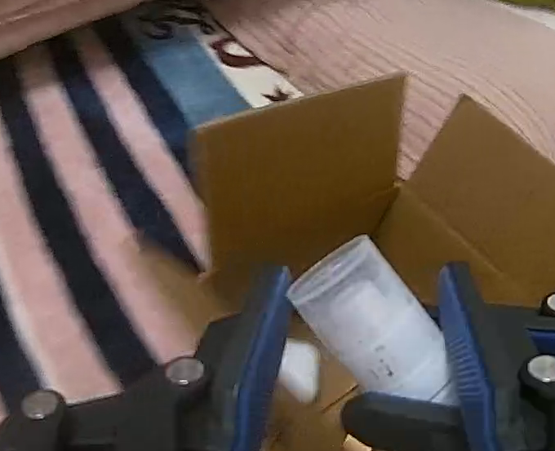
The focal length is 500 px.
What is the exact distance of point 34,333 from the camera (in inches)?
11.35

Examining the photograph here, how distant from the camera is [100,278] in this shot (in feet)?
1.069

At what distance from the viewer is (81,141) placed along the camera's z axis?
1.297 ft

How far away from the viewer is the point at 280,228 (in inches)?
9.61

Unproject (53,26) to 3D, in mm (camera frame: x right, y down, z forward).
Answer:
(-207, -165, 390)

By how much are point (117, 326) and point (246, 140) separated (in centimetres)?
17.1

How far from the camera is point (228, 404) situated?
3.30 inches

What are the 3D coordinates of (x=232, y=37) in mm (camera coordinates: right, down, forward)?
(-55, -206, 529)

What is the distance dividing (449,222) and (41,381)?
0.862 feet

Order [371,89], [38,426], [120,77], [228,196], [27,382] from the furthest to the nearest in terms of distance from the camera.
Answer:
[120,77]
[27,382]
[371,89]
[228,196]
[38,426]

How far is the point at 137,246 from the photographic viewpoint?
349mm

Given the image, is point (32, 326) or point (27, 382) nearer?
point (27, 382)

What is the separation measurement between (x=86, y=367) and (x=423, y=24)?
463 mm

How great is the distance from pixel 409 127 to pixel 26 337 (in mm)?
350

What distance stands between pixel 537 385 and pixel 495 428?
0.034 feet

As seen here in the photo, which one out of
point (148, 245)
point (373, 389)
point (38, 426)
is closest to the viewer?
point (38, 426)

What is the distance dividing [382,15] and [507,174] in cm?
31.9

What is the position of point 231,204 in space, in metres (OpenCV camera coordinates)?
(-0.020, -0.009, 0.213)

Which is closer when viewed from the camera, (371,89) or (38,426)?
(38,426)

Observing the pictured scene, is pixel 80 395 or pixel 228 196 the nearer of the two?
pixel 228 196

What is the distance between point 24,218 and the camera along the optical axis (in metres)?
0.336

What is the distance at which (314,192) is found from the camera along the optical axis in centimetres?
24.8

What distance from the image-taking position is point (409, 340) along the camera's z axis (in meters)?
0.109
